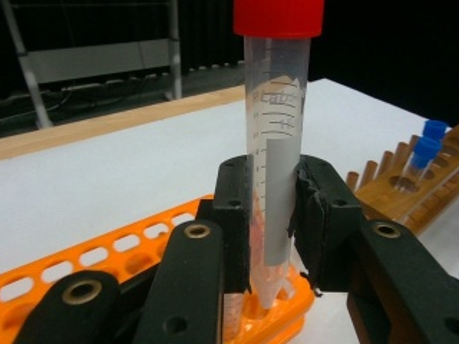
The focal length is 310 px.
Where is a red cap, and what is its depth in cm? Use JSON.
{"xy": [266, 17], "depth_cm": 6.6}
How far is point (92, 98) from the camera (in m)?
1.952
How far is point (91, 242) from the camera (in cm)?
21.7
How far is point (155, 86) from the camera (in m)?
2.187
